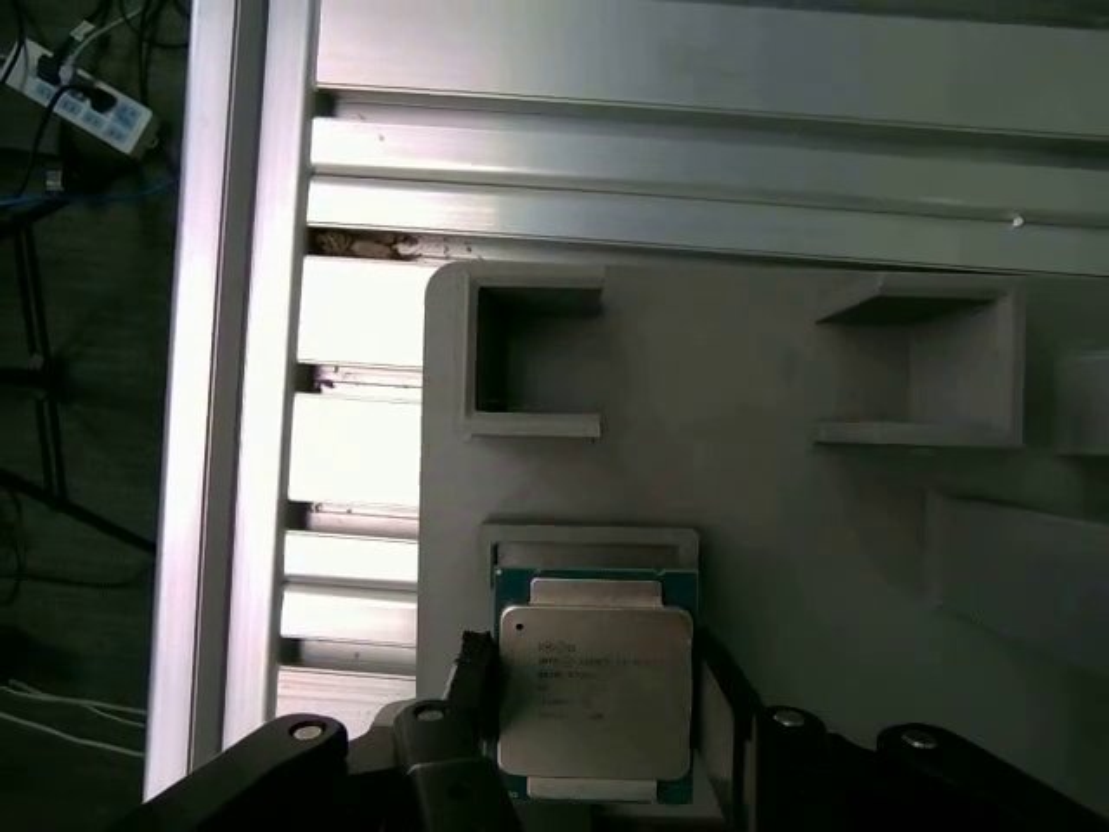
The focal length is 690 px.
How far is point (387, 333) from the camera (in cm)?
19.7
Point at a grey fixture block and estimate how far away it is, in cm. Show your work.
Position in the image: (945, 385)
Edges: (838, 358), (1022, 361)
Size in pixels = √((1022 - 838)² + (361 - 358)²) = 184 px
Real size ≈ 4.6 cm
Distance = focal length × real size / size in pixels = 690 × 4.6 / 184 = 17.2 cm
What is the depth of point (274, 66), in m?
0.197
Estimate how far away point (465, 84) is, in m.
0.196
